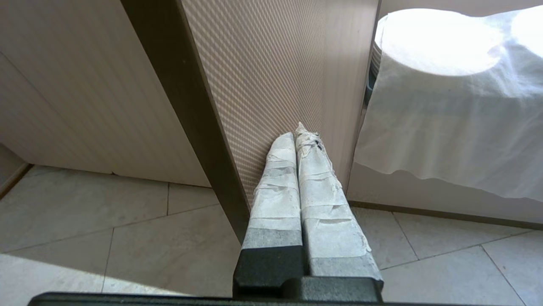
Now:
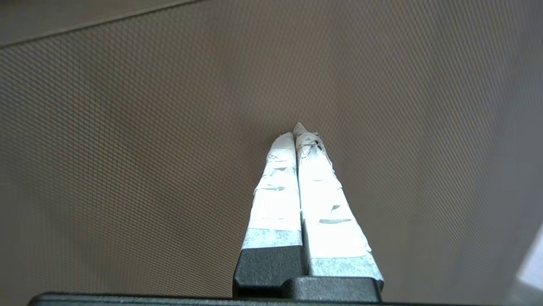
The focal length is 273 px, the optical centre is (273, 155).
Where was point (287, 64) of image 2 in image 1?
out of view
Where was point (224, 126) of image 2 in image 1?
out of view
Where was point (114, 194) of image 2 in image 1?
out of view
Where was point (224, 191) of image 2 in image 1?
out of view
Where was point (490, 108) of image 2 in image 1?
out of view
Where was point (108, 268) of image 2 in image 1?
out of view
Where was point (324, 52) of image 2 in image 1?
out of view
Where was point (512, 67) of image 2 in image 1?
out of view
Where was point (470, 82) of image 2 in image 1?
out of view
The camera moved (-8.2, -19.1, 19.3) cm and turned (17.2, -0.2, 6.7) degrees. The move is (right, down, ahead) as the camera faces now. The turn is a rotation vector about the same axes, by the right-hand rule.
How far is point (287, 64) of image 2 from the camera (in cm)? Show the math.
In image 1: out of view, so can't triangulate
Estimated depth ≈ 16.7 cm
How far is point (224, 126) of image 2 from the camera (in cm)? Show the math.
In image 1: out of view, so can't triangulate
Estimated depth ≈ 17.4 cm
